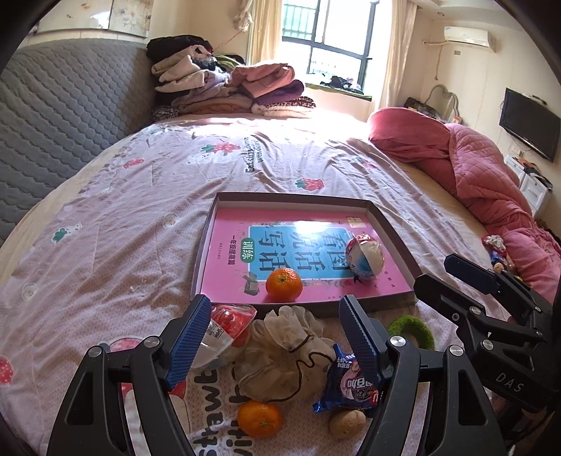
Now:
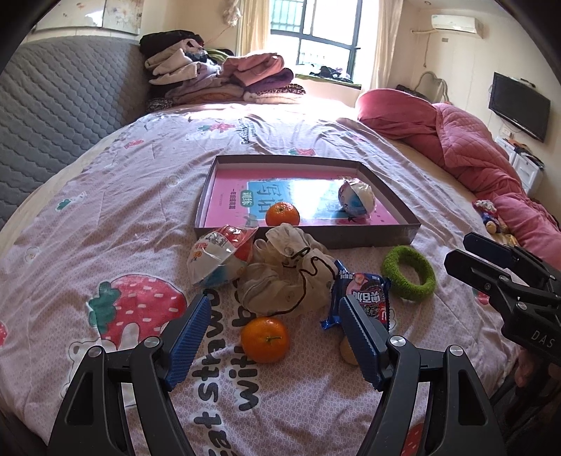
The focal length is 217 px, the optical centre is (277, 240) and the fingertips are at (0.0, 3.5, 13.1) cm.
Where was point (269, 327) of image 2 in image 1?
[263, 414]
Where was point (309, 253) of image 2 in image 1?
[308, 346]
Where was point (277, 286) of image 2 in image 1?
[273, 375]
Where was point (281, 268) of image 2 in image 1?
[279, 352]
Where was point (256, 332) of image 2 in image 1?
[251, 417]
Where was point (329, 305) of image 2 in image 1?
[323, 388]
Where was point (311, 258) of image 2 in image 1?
[309, 353]
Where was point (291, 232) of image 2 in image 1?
[291, 320]
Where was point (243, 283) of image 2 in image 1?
[240, 365]
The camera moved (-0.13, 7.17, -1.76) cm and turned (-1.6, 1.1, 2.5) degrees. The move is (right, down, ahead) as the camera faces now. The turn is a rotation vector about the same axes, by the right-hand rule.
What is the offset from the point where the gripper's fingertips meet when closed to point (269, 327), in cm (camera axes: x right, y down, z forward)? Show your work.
Same point in image 1: (263, 414)
Lens distortion: too large to triangulate
Estimated depth ≈ 15.6 cm
Right of the camera ≈ -0.6 cm
Down from the camera ≈ 6.7 cm
From the fingertips = (right, down, depth) − fingertips = (-0.6, 6.7, 15.6) − (0.0, 3.5, 13.1) = (-0.6, 3.2, 2.5) cm
If I closed now, would that point be between the fingertips? no
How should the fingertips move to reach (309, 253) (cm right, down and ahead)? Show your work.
Same point in image 1: (308, 346)
Lens distortion: too large to triangulate
Estimated depth ≈ 18.7 cm
Right of the camera = (x − centre x) × depth / focal length = (309 − 277) × 18.7 / 217 = 2.8 cm
Down from the camera = (y − centre y) × depth / focal length = (253 − 240) × 18.7 / 217 = 1.1 cm
From the fingertips = (right, down, depth) − fingertips = (2.8, 1.1, 18.7) − (0.0, 3.5, 13.1) = (2.8, -2.4, 5.6) cm
If I closed now, would that point be between the fingertips? no
